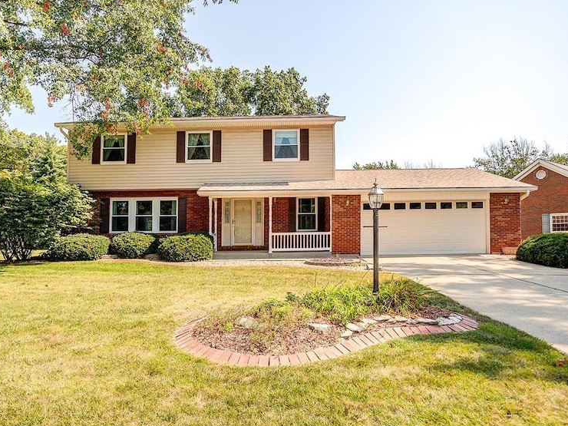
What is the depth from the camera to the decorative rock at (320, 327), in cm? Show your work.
Opposite edges: (309, 326), (331, 327)
True size across the view ≈ 27.4 cm
Apparent size = √((331 − 309)² + (327 − 326)²) = 22 px
Focal length ≈ 400 px
Depth = focal length × true size ÷ apparent size = 400 × 27.4 ÷ 22 = 498.2 cm
